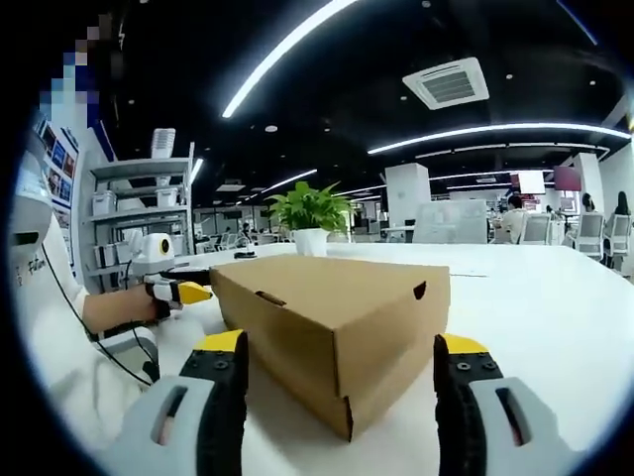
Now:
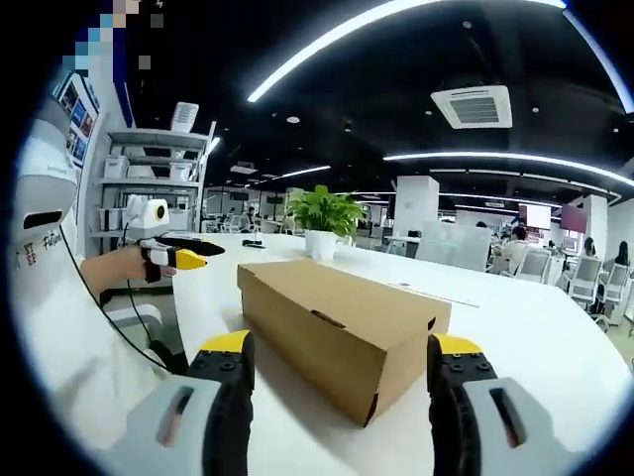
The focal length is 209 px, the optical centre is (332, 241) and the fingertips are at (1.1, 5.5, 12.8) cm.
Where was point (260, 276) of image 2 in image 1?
[226, 273]
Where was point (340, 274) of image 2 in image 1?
[316, 259]
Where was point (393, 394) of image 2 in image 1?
[384, 394]
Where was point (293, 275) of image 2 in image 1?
[262, 268]
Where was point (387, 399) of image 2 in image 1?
[376, 401]
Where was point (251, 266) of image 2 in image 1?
[222, 266]
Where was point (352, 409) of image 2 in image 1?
[331, 419]
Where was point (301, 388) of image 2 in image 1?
[283, 401]
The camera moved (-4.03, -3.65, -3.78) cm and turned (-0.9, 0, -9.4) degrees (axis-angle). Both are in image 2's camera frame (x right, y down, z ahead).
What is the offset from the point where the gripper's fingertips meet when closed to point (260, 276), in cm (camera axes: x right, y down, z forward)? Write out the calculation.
In image 1: (226, 273)
Lens distortion: too large to triangulate
Depth by eye: about 28.6 cm
Right of the camera: about -10.5 cm
Down from the camera: about 5.0 cm
Offset = (right, down, depth) - fingertips = (-10.5, 5.0, 28.6) - (1.1, 5.5, 12.8) = (-11.6, -0.5, 15.8) cm
Between the fingers? no
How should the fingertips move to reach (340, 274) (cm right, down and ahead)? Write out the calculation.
In image 1: (316, 259)
Lens distortion: small
With the camera's turn undone = (316, 259) rotated by (0.9, 0, 9.4) degrees = (314, 253)
Parallax in x = 314 - 340 = -26 px
Pixels from centre = 314 - 332 = -18 px
Depth = (focal length * move right - pixels from centre * move ahead) / parallax = (209 * (-4.03) - (-18) * (-3.78)) / (-26) = (-842.27 - 68.04) / (-26) = -910.31 / (-26) = 35.0 cm
Right of the camera = (x - centre x) * depth / focal length = (340 - 332) * 35.0 / 209 = 1.3 cm
Down from the camera = (y - centre y) * depth / focal length = (274 - 241) * 35.0 / 209 = 5.5 cm
Offset = (right, down, depth) - fingertips = (1.3, 5.5, 35.0) - (1.1, 5.5, 12.8) = (0.2, 0.0, 22.2) cm
Between the fingers? no
